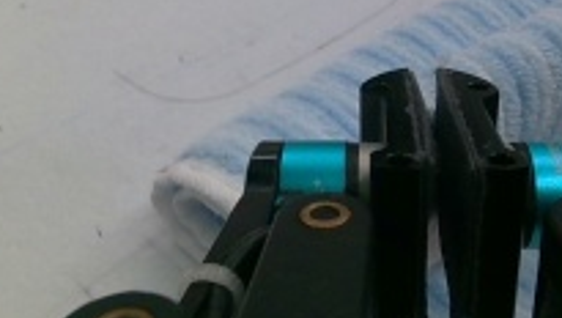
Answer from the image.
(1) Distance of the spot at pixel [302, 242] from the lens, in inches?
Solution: Depth: 2.6 inches.
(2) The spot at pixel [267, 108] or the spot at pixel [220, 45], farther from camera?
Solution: The spot at pixel [220, 45] is the farther one.
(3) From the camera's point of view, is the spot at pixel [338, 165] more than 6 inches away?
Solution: No
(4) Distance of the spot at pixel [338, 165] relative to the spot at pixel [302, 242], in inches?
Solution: I'd say 0.7 inches.
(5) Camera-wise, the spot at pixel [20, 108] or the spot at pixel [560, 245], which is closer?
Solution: The spot at pixel [560, 245], by the look of it.
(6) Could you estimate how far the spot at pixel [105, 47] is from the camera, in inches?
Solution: 9.2 inches.
